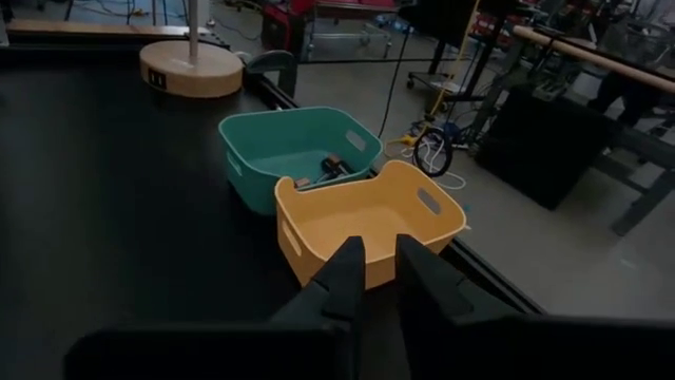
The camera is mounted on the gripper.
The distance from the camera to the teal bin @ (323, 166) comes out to 40.2 cm.
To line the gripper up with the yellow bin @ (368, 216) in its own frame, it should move 1.8 cm right and 9.3 cm down.
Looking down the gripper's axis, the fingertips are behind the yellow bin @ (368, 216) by 22.6 cm.
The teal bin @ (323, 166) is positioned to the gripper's left.
